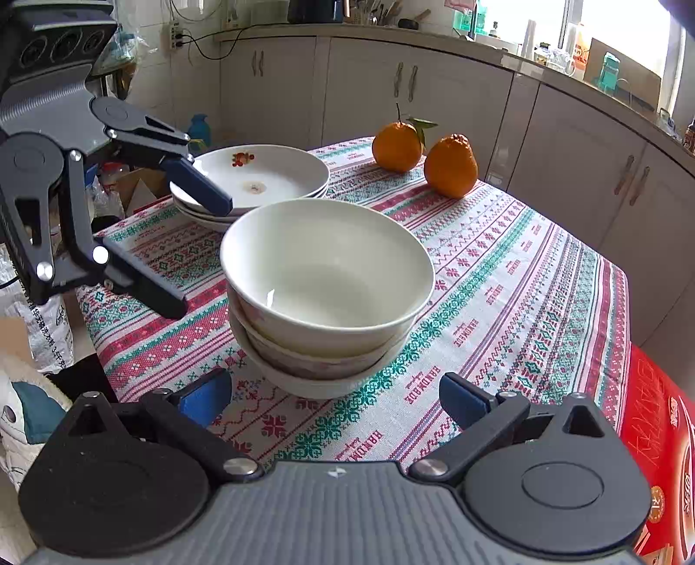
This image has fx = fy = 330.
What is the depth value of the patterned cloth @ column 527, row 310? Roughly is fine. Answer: The depth at the patterned cloth @ column 527, row 310 is 29 centimetres.
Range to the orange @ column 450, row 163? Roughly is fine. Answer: The z-distance from the camera to the orange @ column 450, row 163 is 40 centimetres.
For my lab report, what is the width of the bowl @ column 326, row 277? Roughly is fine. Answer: A gripper closing on the bowl @ column 326, row 277 needs an opening of about 10 centimetres.
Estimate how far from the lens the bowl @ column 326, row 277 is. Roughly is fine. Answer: The depth of the bowl @ column 326, row 277 is 20 centimetres.
